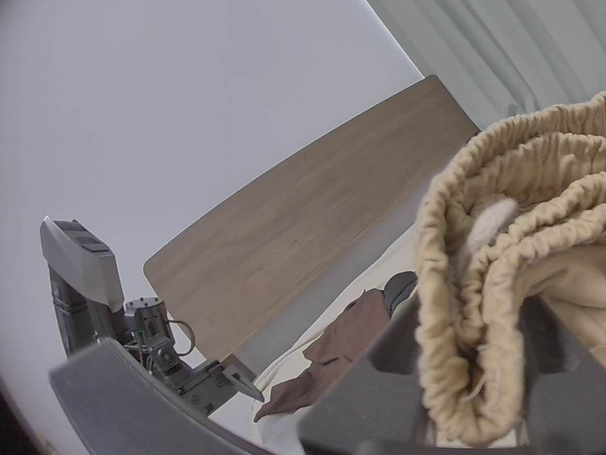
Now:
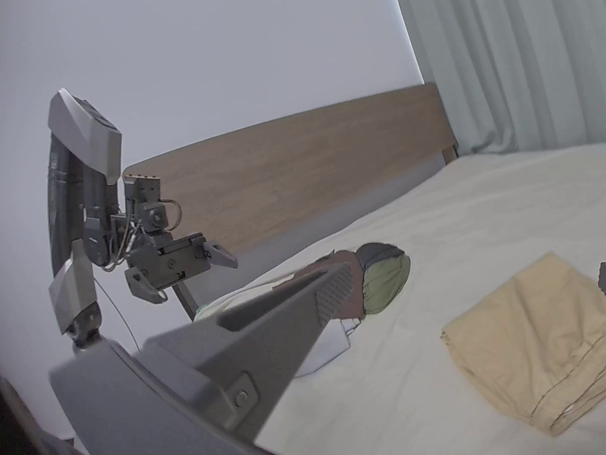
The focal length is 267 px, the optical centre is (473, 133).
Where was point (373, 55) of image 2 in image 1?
[361, 67]
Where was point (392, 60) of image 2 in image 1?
[382, 65]
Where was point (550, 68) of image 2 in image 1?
[550, 12]
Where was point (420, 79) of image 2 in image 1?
[418, 75]
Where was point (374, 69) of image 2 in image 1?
[366, 81]
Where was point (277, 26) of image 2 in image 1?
[251, 72]
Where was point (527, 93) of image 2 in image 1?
[535, 50]
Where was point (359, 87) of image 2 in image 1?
[356, 105]
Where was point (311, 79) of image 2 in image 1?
[302, 113]
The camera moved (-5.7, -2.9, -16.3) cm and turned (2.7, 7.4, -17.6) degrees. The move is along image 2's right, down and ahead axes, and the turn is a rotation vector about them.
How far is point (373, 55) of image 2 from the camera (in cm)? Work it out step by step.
In image 1: (361, 67)
Lens distortion: too large to triangulate
Depth ≈ 134.3 cm
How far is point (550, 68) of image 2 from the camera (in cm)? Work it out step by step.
In image 1: (550, 12)
Lens distortion: too large to triangulate
Depth ≈ 114.8 cm
